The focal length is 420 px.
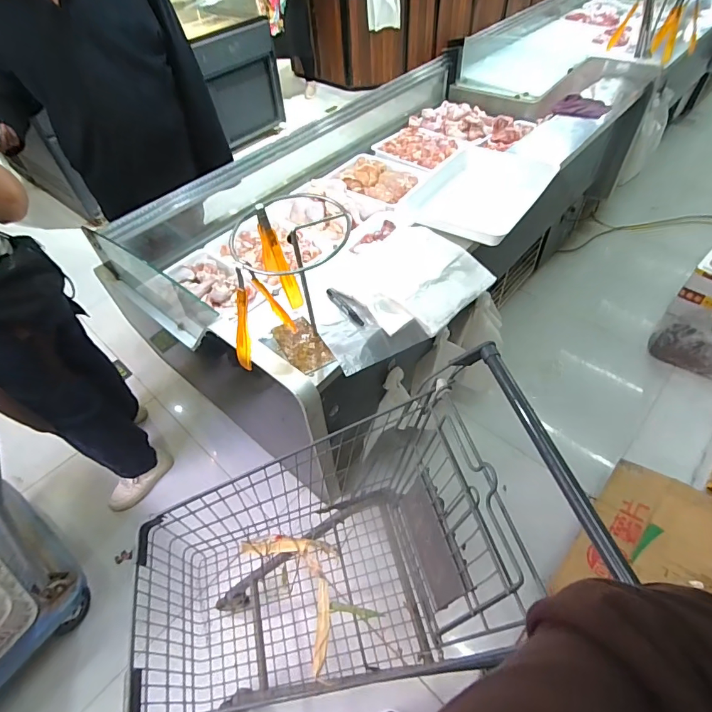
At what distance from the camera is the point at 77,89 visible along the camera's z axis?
3.702 ft

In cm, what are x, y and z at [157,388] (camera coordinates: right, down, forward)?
(-88.2, 14.4, 187.0)

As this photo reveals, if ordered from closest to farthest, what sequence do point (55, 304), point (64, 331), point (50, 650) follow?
point (55, 304) < point (64, 331) < point (50, 650)

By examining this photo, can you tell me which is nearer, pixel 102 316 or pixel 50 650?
pixel 50 650

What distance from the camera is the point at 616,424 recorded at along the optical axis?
5.644 feet

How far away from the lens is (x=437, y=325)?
2.852ft

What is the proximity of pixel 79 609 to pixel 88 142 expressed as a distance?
142.9 cm

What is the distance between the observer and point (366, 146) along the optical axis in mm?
1978

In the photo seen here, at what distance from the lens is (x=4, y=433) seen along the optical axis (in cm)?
156.1

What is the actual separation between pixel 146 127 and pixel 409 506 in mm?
1309

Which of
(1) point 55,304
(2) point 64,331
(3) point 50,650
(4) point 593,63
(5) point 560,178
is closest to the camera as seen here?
(1) point 55,304

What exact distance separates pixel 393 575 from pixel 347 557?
11.6 cm

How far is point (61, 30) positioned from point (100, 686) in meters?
1.842

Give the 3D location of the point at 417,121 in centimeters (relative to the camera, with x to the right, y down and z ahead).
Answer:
(30.0, -113.8, 204.3)

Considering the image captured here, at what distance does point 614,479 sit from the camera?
137.7cm

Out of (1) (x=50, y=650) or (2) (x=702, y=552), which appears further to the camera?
(1) (x=50, y=650)

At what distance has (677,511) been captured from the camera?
4.029 feet

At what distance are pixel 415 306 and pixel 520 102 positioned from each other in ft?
5.654

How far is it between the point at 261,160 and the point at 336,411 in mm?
1215

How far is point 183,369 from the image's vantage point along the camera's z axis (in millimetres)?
1793

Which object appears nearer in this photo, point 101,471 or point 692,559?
point 692,559

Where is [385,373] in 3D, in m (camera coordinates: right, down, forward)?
(0.078, 0.045, 1.107)

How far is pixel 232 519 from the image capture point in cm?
94.6
